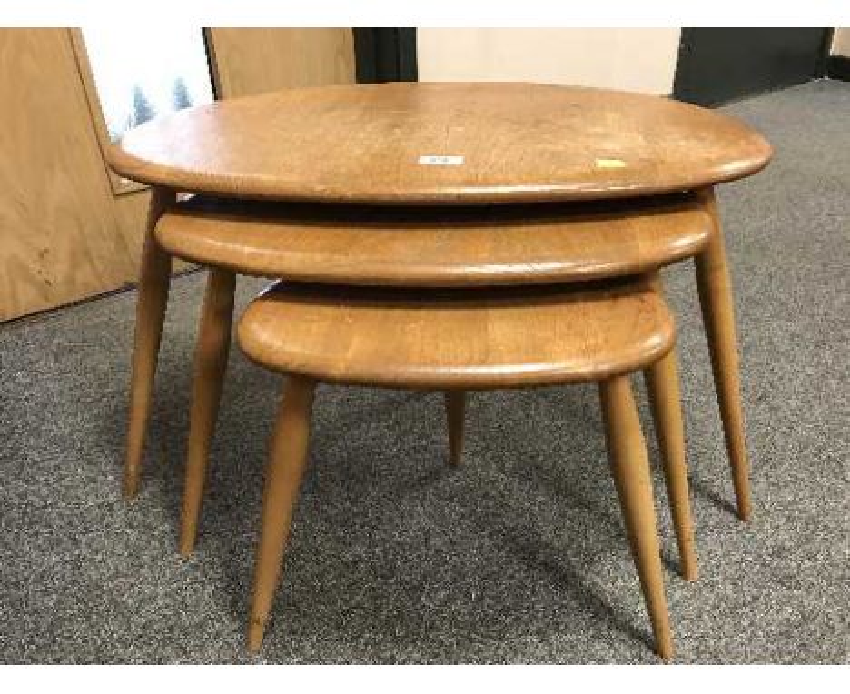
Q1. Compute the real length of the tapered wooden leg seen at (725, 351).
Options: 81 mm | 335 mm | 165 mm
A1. 335 mm

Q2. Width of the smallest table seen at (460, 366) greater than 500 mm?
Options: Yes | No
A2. No

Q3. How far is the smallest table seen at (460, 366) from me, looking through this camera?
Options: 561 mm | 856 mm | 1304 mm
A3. 856 mm

